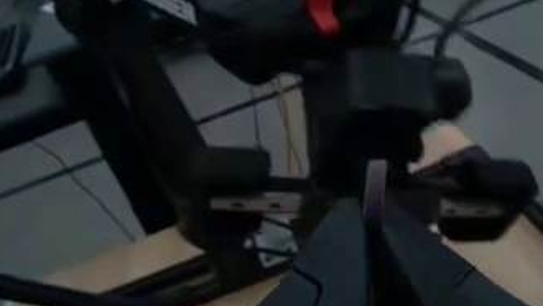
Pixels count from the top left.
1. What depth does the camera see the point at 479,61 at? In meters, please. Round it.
The camera is 2.48 meters from the point at 479,61.
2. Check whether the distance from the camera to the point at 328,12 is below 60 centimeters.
Yes
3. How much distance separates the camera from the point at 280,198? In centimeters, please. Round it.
Approximately 29 centimeters.
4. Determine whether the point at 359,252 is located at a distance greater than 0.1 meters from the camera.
No
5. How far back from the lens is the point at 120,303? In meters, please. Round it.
That's 0.68 meters.
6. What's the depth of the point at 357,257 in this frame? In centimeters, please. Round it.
It's 8 centimeters away.
